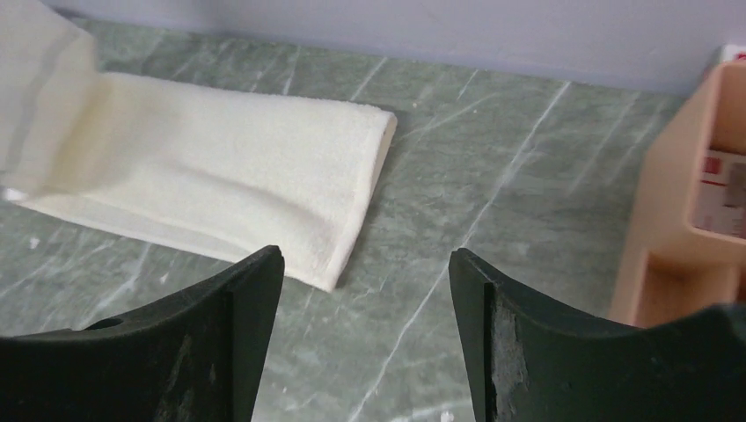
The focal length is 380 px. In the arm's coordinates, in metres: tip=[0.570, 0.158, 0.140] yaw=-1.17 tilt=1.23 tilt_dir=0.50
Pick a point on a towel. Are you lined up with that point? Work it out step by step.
Towel: pixel (203, 170)
Where the gripper would land if lowered straight down: (422, 297)
Gap right in the image ≈ -0.199 m
Gap up in the image ≈ 0.121 m
Image right, in the arm's axes = (cos(yaw), sin(yaw)) = (cos(-1.17), sin(-1.17)) = (0.390, -0.921)
Image up, in the arm's axes = (-sin(yaw), cos(yaw)) = (0.921, 0.390)
Move = gap right · image right + gap up · image up = -0.199 · (0.390, -0.921) + 0.121 · (0.921, 0.390) = (0.034, 0.230) m
Goal = tip + move = (0.570, 0.158) + (0.034, 0.230) = (0.604, 0.388) m
Distance to move = √(0.034² + 0.230²) = 0.232 m
Lined up (within 0.02 m)? 0.232 ≥ 0.02, so no
